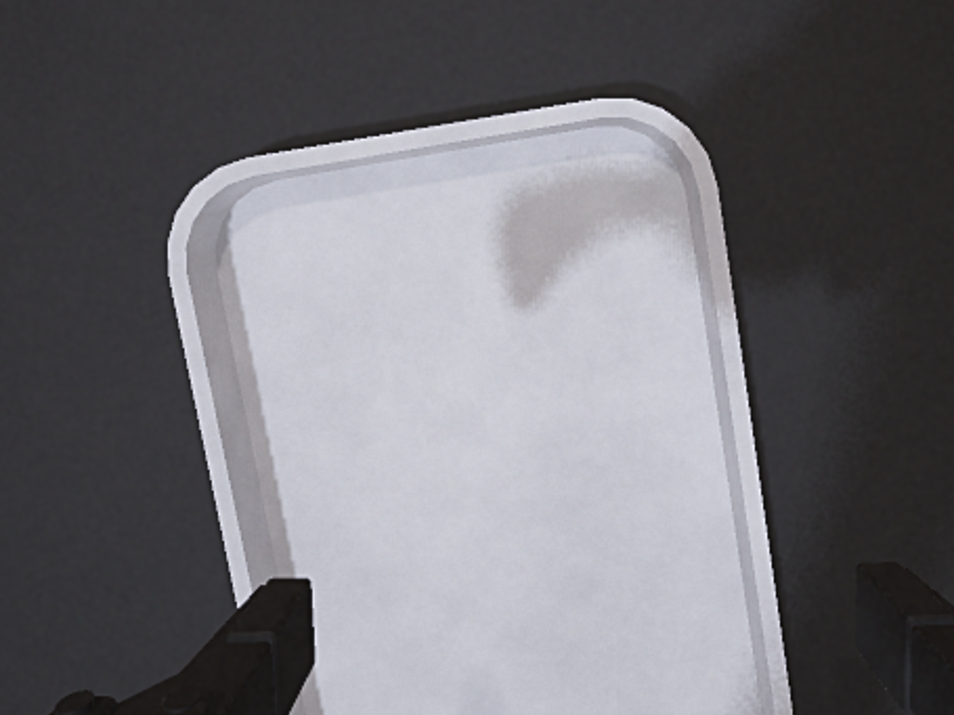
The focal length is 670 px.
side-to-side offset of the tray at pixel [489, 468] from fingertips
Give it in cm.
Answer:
left: 2.8
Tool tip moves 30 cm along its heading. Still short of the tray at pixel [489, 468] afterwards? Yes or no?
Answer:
no
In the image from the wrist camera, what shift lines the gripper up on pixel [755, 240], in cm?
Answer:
right: 7.6, up: 7.0
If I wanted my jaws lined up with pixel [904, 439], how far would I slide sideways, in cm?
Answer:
right: 13.7
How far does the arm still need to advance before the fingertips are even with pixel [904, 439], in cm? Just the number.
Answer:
13.7
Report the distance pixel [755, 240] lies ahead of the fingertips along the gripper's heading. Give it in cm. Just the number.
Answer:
13.7
